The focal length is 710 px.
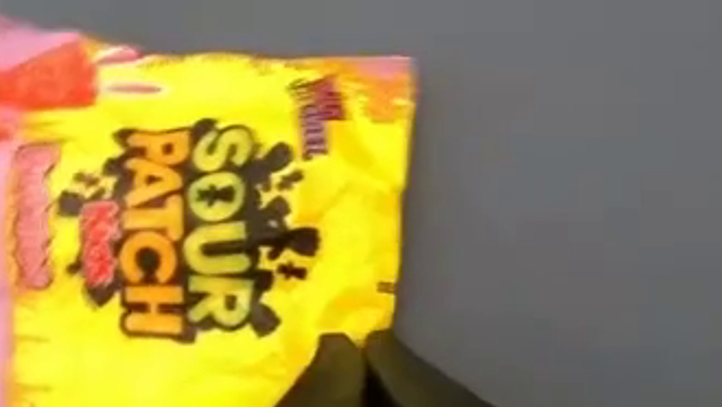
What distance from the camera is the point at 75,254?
0.109 m

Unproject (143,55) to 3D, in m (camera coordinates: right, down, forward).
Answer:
(-0.037, -0.025, 0.120)

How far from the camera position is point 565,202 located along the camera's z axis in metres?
0.112

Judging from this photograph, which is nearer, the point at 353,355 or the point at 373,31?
the point at 353,355

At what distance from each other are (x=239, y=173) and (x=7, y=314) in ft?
0.145

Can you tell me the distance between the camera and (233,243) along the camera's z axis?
107mm

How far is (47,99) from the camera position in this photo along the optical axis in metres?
0.119

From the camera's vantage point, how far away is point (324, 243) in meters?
0.107

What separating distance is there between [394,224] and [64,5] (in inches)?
3.26

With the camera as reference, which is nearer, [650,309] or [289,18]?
[650,309]

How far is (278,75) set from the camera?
0.116 meters

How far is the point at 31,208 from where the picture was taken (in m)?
0.113

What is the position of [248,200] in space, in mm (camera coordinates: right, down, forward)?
(-18, 0, 109)

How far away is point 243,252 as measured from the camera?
0.107m

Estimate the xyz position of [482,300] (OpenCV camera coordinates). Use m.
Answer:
(0.018, 0.015, 0.107)

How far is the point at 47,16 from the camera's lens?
0.455 feet

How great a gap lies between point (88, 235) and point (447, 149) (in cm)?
5.9

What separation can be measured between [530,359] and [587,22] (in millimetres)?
58

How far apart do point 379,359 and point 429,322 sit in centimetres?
1.4

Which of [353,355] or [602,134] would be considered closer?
[353,355]

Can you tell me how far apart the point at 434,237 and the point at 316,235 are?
0.018m
